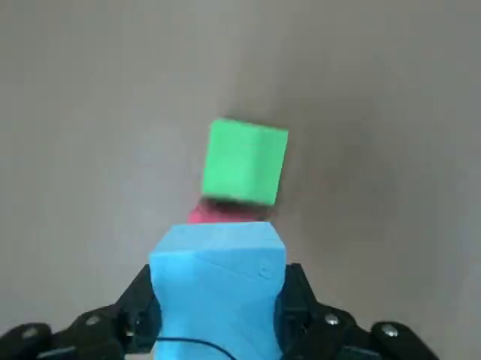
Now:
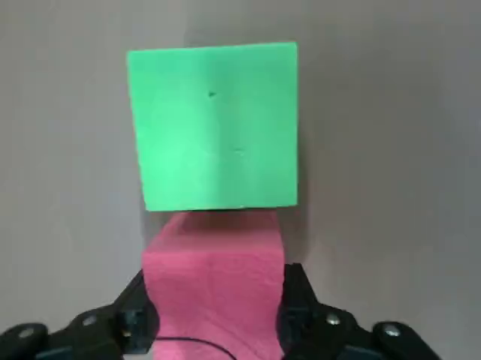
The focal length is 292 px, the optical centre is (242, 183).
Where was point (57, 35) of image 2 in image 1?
[163, 82]
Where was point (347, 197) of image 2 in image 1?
[300, 207]
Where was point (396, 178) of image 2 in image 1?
[328, 202]
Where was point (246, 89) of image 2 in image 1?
[264, 141]
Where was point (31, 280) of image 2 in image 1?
[98, 218]
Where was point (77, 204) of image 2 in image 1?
[144, 177]
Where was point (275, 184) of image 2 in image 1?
[267, 186]
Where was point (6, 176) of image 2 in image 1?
[105, 151]
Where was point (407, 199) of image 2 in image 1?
[332, 215]
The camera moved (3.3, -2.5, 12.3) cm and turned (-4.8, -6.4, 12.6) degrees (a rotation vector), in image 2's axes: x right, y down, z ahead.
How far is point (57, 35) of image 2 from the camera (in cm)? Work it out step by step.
Same point in image 1: (163, 82)
Lens distortion: small
Without the rotation = (163, 82) rotated by (4.8, 6.4, -12.6) degrees = (172, 74)
Shift in x = 172 - 57 = 115 px
Pixels from centre = 172 - 242 = -70 px
Depth = (focal length * move right - pixels from centre * move ahead) / shift = (292 * 3.3 - (-70) * 12.3) / 115 = (963.6 - (-861)) / 115 = 1824.6 / 115 = 15.9 cm
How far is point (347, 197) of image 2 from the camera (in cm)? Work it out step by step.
Same point in image 1: (300, 207)
Lens distortion: small
Without the rotation = (300, 207) rotated by (4.8, 6.4, -12.6) degrees = (336, 166)
Shift in y = 166 - 197 = -31 px
Pixels from centre = 166 - 183 = -17 px
Depth = (focal length * move down - pixels from centre * move ahead) / shift = (292 * (-2.5) - (-17) * 12.3) / (-31) = (-730 - (-209.1)) / (-31) = -520.9 / (-31) = 16.8 cm
